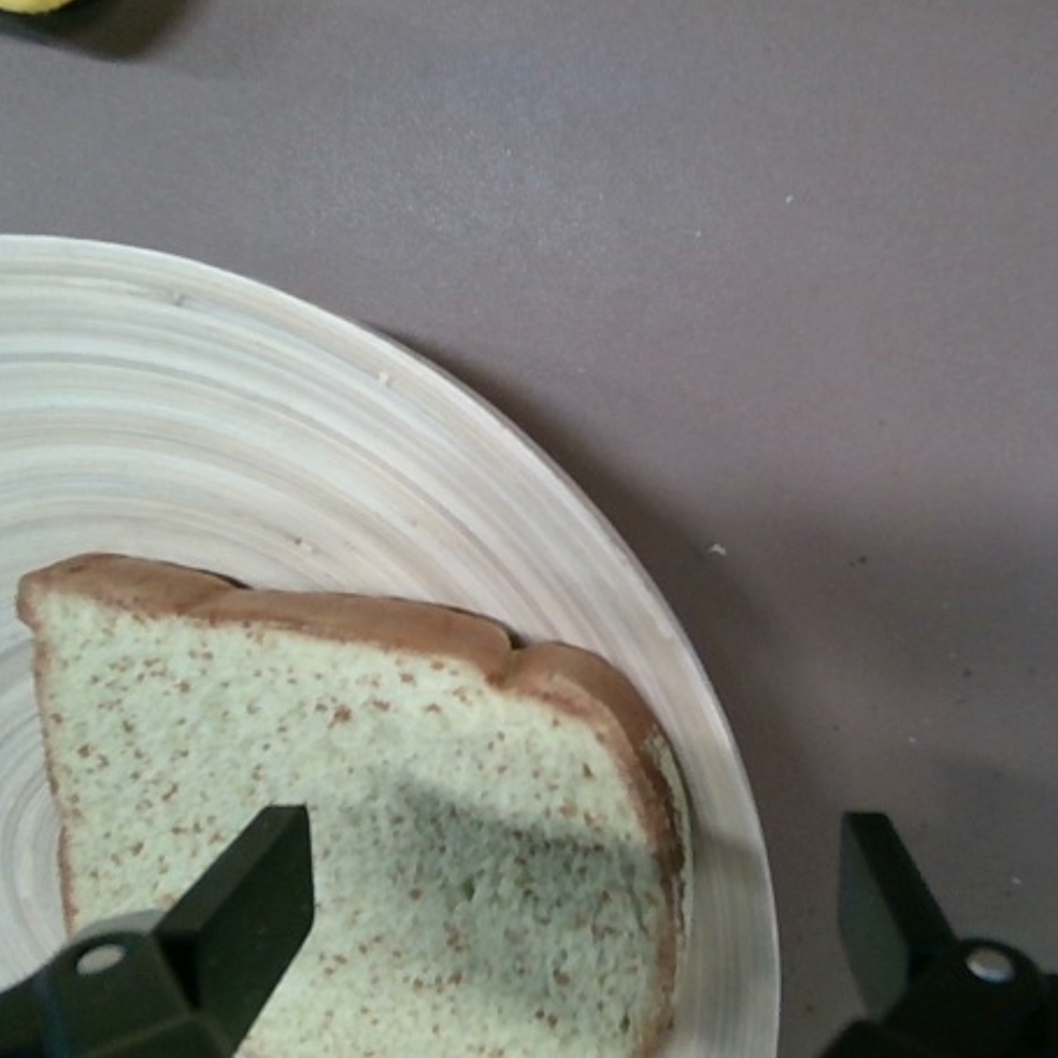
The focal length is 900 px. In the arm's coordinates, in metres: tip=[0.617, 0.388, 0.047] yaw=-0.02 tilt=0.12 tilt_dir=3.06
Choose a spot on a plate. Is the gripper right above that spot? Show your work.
Plate: at (103, 396)
Going straight down, the gripper lands at: (584, 830)
Error right in the picture ≈ -0.100 m
Error up in the picture ≈ 0.080 m
Picture right, in the arm's axes = (cos(yaw), sin(yaw)) = (cos(-0.02), sin(-0.02)) = (1.000, -0.020)
Picture up, in the arm's axes = (-sin(yaw), cos(yaw)) = (0.020, 1.000)
Move = error right * picture right + error up * picture up = -0.100 * (1.000, -0.020) + 0.080 * (0.020, 1.000) = (-0.098, 0.082) m
Target = tip + move = (0.617, 0.388) + (-0.098, 0.082) = (0.519, 0.470) m
Length of the move = sqrt((-0.098)^2 + 0.082^2) = 0.128 m
Lined up (within 0.02 m)? 0.128 >= 0.02, so no
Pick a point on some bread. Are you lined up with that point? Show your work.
Bread: at (489, 784)
Going straight down, the gripper lands at: (584, 830)
Error right in the picture ≈ -0.018 m
Error up in the picture ≈ 0.007 m
Picture right, in the arm's axes = (cos(yaw), sin(yaw)) = (cos(-0.02), sin(-0.02)) = (1.000, -0.020)
Picture up, in the arm's axes = (-sin(yaw), cos(yaw)) = (0.020, 1.000)
Move = error right * picture right + error up * picture up = -0.018 * (1.000, -0.020) + 0.007 * (0.020, 1.000) = (-0.018, 0.007) m
Target = tip + move = (0.617, 0.388) + (-0.018, 0.007) = (0.599, 0.395) m
Length of the move = sqrt((-0.018)^2 + 0.007^2) = 0.019 m
Lined up (within 0.02 m)? 0.019 < 0.02, so yes
